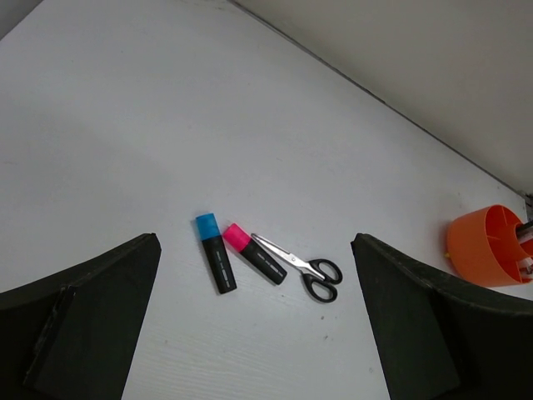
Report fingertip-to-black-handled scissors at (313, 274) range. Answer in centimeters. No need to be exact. 35
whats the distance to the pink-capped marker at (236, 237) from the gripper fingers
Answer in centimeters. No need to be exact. 29
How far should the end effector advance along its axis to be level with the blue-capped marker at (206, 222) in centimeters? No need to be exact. 17
